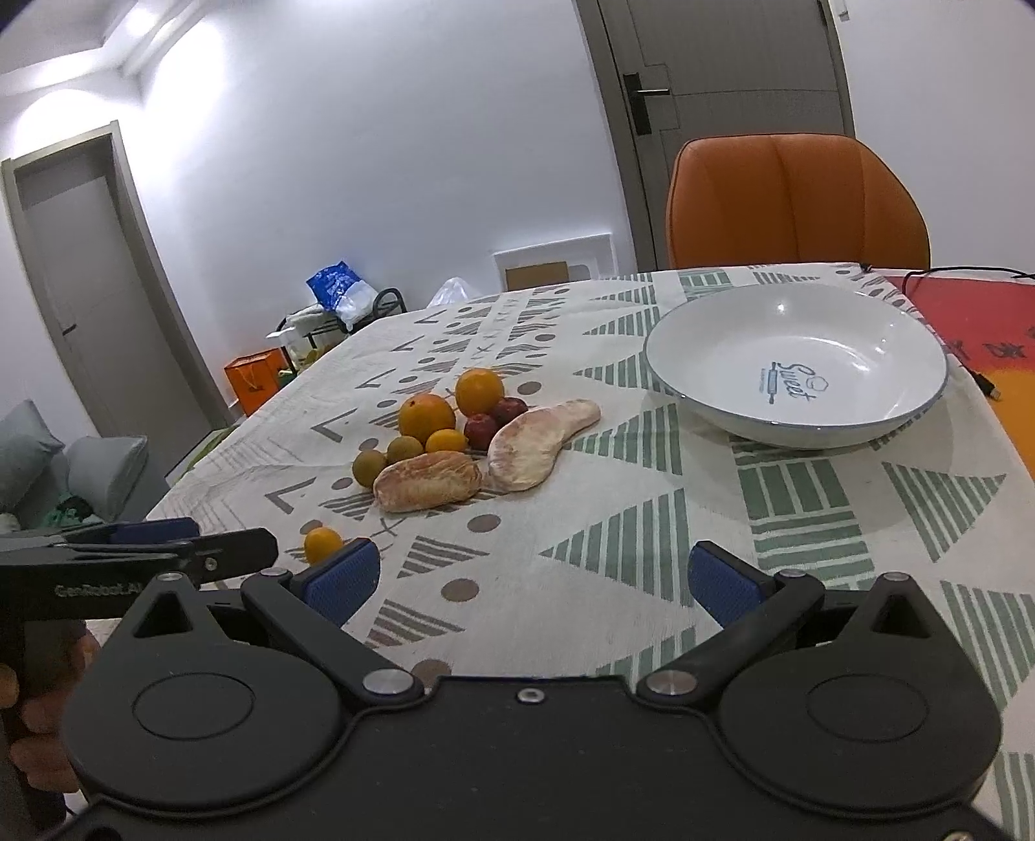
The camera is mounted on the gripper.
[INFO] measured depth of the white plate at <810, 366>: 300mm
[INFO] camera range to the orange at <425, 413>: 329mm
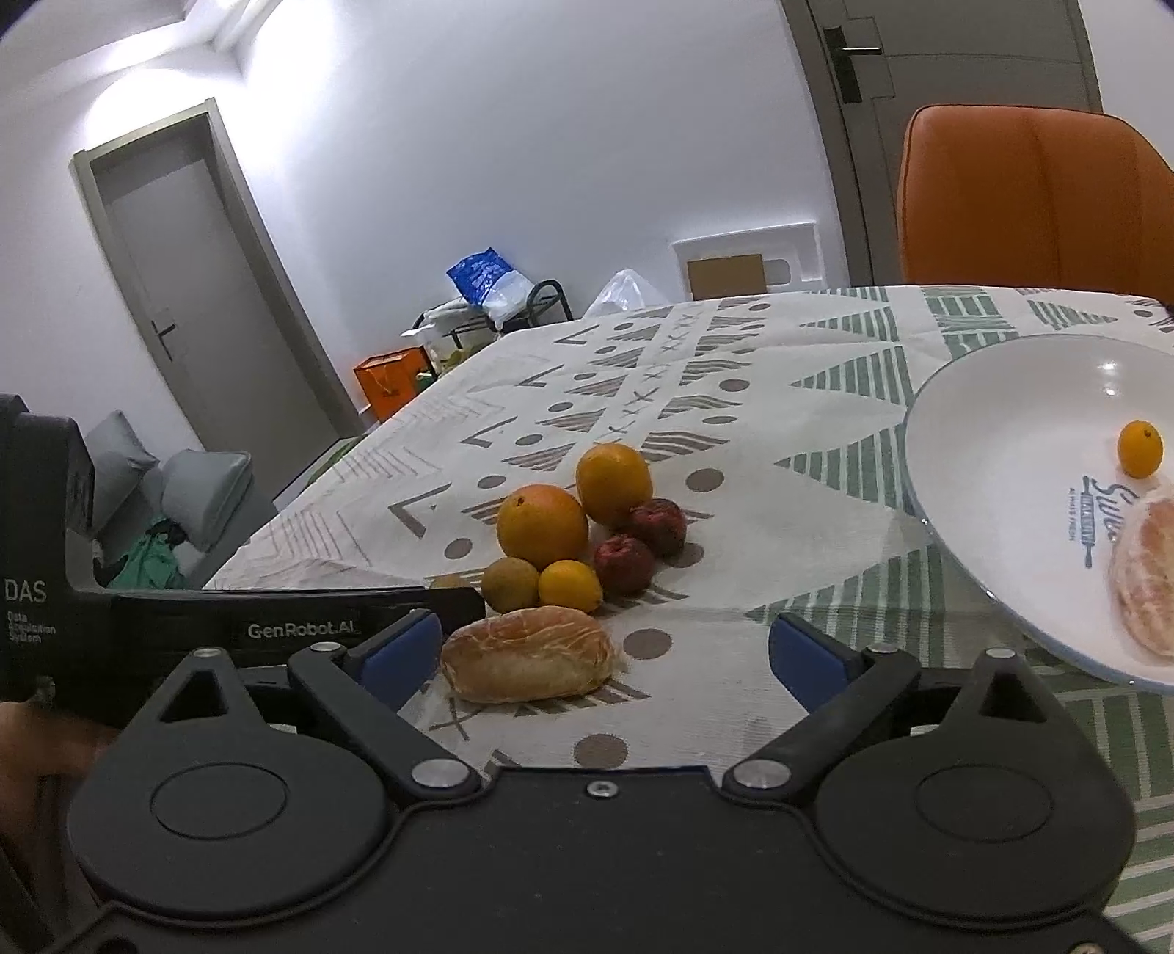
[INFO] measured depth of the white plate at <1017, 481>: 184mm
[INFO] camera range to the small orange fruit at <613, 481>: 243mm
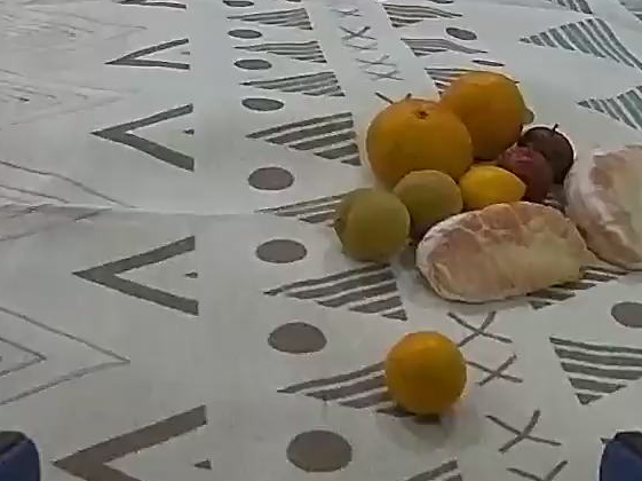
[INFO] measured depth of the small orange at <423, 369>: 247mm
